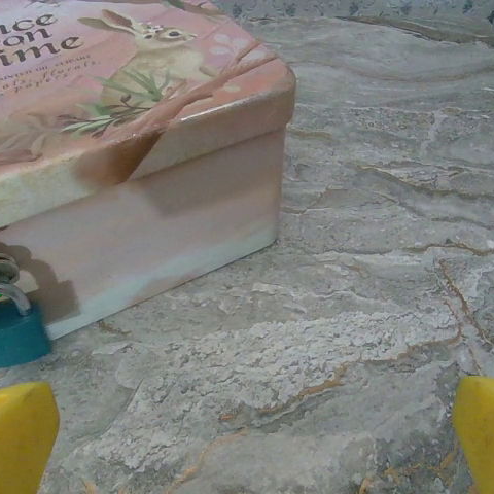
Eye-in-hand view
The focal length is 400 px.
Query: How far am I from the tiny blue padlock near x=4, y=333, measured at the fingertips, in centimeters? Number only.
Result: 9.4
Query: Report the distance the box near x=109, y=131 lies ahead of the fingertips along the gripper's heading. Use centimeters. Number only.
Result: 5.5
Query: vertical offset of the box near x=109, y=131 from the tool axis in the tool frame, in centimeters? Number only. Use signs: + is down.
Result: -5.2
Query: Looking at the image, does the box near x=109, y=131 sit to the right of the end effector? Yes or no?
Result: No.
